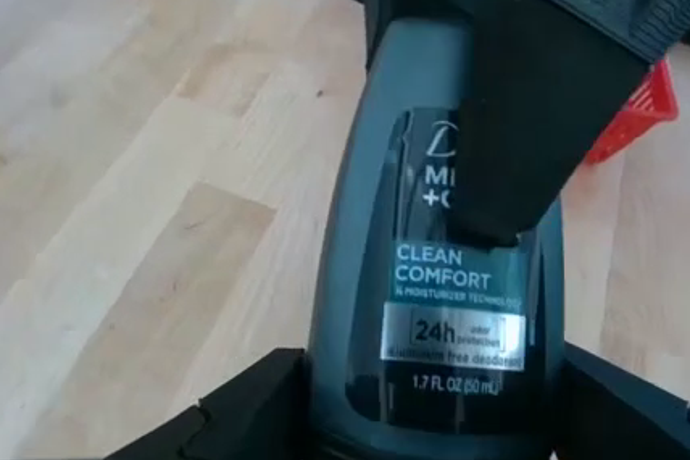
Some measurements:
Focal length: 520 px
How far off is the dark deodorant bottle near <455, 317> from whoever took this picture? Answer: Roughly 8.2 cm from the viewpoint.
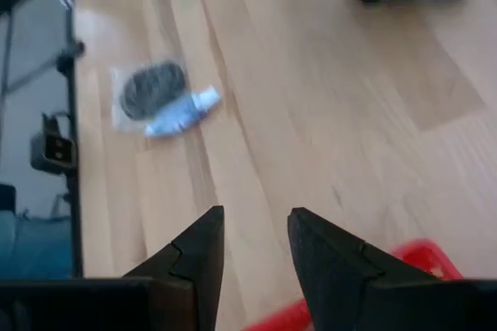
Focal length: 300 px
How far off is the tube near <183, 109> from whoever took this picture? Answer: Roughly 32.2 cm from the viewpoint.
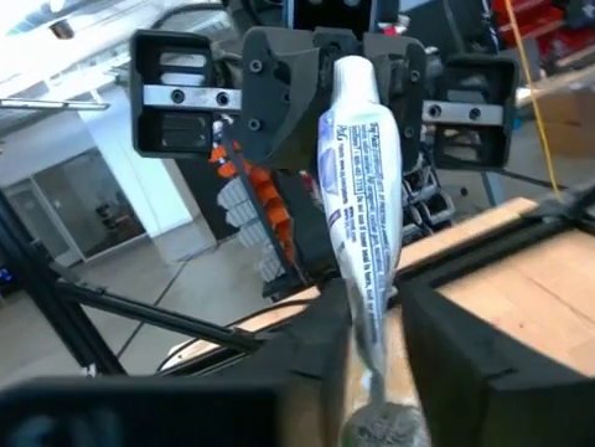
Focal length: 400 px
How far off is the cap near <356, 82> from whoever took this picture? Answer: Roughly 11.3 cm from the viewpoint.
